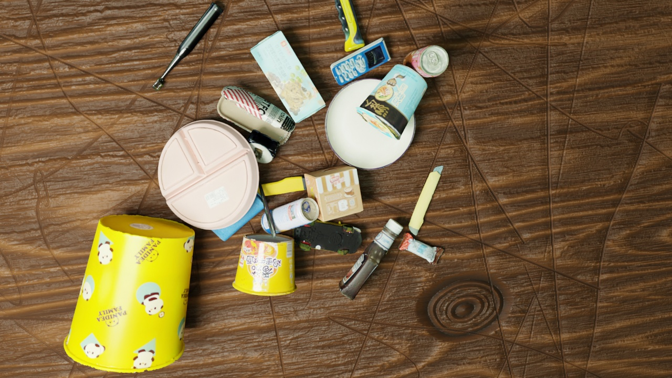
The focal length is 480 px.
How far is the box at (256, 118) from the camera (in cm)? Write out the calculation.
Opposite edges: (221, 94), (293, 131)
True span ≈ 16.8 cm
Apparent span = √((293 - 221)² + (131 - 94)²) = 81 px
Distance from the camera = focal length × true span / apparent span = 480 × 16.8 / 81 = 99.6 cm
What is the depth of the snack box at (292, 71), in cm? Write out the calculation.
Opposite edges: (263, 39), (311, 115)
True span ≈ 18.5 cm
Apparent span = √((311 - 263)² + (115 - 39)²) = 90 px
Distance from the camera = focal length × true span / apparent span = 480 × 18.5 / 90 = 98.7 cm
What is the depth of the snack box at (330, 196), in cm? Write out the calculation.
Opposite edges: (307, 196), (359, 184)
True span ≈ 11.2 cm
Apparent span = √((359 - 307)² + (196 - 184)²) = 53 px
Distance from the camera = focal length × true span / apparent span = 480 × 11.2 / 53 = 101.4 cm
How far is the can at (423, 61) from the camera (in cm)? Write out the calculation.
Opposite edges: (403, 61), (449, 61)
True span ≈ 9.0 cm
Apparent span = 449 - 403 = 46 px
Distance from the camera = focal length × true span / apparent span = 480 × 9.0 / 46 = 93.9 cm
